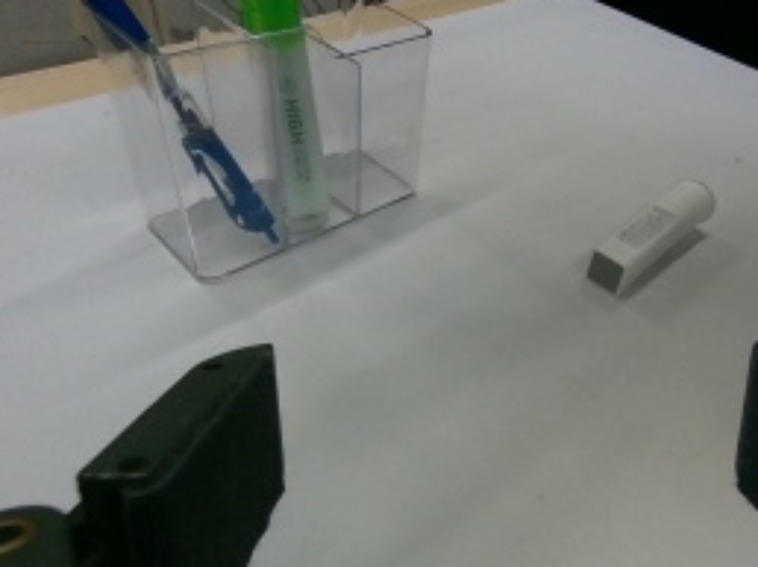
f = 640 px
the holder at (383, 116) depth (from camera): 29.4 centimeters
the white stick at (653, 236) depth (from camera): 30.9 centimeters
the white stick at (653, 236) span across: 2.4 centimeters
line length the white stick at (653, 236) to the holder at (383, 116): 14.1 centimeters
